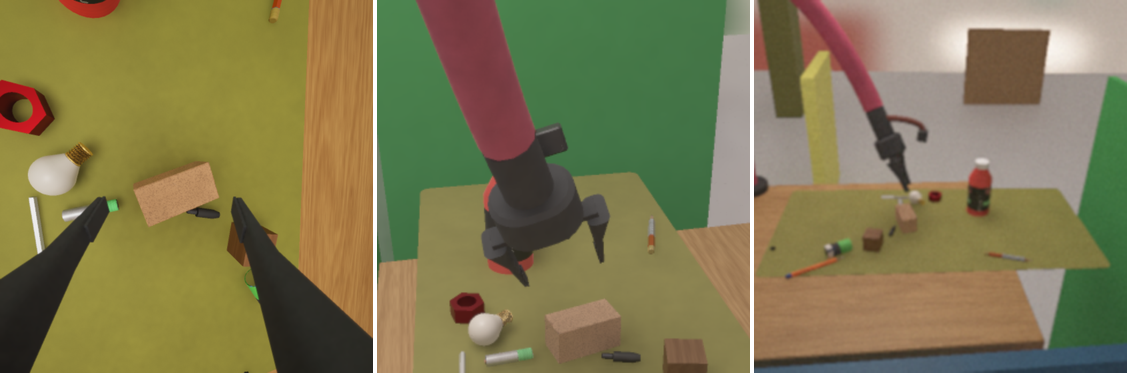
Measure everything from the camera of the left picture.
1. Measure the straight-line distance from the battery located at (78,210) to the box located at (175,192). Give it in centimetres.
8.4cm
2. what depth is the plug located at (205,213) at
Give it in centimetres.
19.3cm
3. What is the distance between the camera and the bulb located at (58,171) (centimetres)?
13.6cm
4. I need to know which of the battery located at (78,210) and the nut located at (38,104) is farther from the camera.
The battery
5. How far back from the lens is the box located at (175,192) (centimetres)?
15.5cm
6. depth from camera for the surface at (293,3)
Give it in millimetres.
196mm
